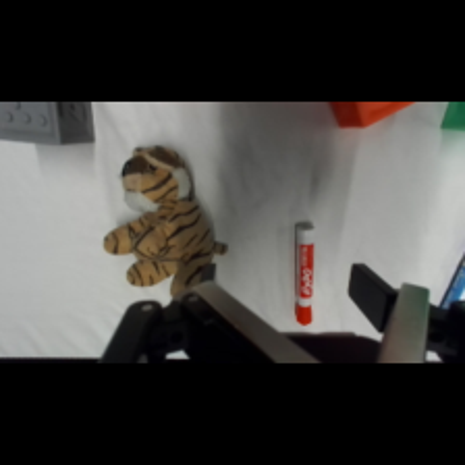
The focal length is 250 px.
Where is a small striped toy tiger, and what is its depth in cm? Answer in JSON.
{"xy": [160, 231], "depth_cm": 20.4}
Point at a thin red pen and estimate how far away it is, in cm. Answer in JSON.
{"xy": [304, 272], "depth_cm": 27.2}
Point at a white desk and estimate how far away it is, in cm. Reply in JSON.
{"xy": [52, 260], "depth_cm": 28.8}
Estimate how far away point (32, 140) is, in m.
0.198
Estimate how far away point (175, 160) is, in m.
0.210
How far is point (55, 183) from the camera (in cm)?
25.7
